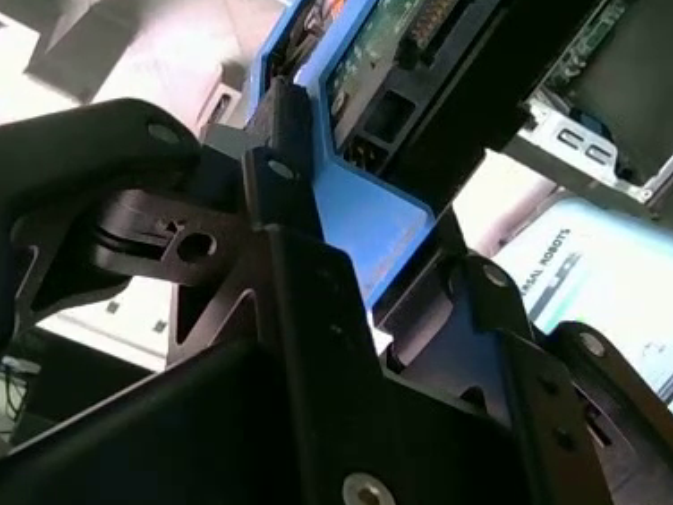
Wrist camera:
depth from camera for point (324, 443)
about 7.0 centimetres
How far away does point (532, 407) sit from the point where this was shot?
about 9.3 centimetres
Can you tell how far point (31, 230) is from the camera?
about 8.6 centimetres
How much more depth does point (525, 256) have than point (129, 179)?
about 39.1 centimetres
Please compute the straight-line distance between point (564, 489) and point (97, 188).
about 6.9 centimetres
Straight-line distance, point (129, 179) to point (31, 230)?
about 1.7 centimetres
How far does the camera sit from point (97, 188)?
about 9.4 centimetres
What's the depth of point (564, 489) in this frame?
about 8.2 centimetres
